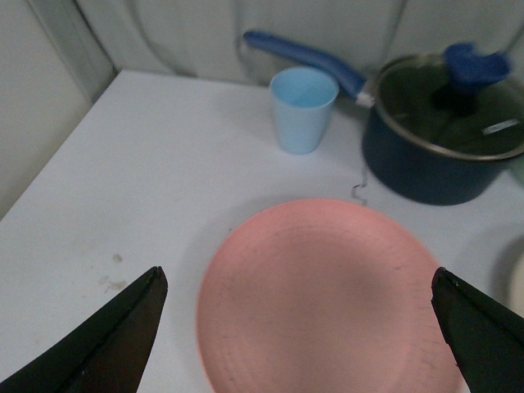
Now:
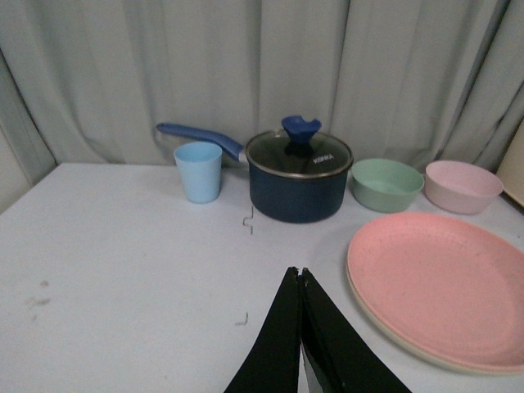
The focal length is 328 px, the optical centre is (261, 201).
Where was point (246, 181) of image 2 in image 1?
[356, 123]
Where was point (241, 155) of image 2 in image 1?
[364, 95]
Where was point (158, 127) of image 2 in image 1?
[246, 37]
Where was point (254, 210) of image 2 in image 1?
[367, 175]
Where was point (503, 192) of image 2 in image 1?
out of view
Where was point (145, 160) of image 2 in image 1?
[223, 77]
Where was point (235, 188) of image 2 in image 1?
[340, 133]
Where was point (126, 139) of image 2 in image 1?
[201, 49]
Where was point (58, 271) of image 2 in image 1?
[131, 240]
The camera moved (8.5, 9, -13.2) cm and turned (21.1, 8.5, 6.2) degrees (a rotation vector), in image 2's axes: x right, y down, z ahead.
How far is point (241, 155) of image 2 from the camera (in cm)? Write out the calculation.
Same point in image 1: (364, 95)
Lens distortion: small
With the camera's turn undone = (364, 95) rotated by (-21.1, -8.5, -6.2) degrees = (304, 214)
Shift in x = 304 - 241 = 63 px
Pixels from centre = 304 - 261 = 43 px
Depth = (focal length * move right - pixels from centre * move ahead) / shift = (328 * 8.5 - 43 * (-13.2)) / 63 = (2788 - (-567.6)) / 63 = 3355.6 / 63 = 53.3 cm
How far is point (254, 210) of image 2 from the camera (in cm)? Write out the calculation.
Same point in image 1: (367, 175)
Lens distortion: small
With the camera's turn undone = (367, 175) rotated by (-21.1, -8.5, -6.2) degrees = (321, 288)
Shift in y = 288 - 210 = 78 px
Pixels from centre = 288 - 201 = 87 px
Depth = (focal length * move down - pixels from centre * move ahead) / shift = (328 * 9 - 87 * (-13.2)) / 78 = (2952 - (-1148.4)) / 78 = 4100.4 / 78 = 52.6 cm
